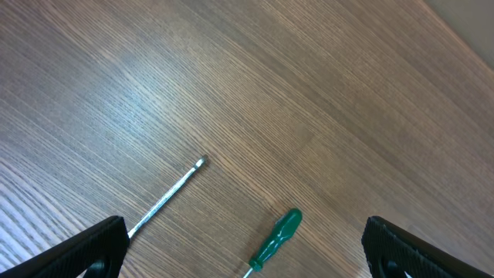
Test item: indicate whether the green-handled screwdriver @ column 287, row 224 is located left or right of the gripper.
Right.

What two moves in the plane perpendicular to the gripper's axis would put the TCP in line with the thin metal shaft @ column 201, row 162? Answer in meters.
Left: 0.047 meters / down: 0.063 meters.

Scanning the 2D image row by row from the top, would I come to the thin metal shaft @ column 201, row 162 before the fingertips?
Yes.

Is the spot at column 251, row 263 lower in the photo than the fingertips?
Yes.

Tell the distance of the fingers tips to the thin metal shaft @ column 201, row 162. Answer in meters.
0.170 meters.

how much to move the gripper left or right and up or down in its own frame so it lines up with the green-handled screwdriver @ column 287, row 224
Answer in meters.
Right: 0.041 meters / down: 0.119 meters.

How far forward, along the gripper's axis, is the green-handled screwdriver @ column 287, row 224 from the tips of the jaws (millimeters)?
122 millimeters.

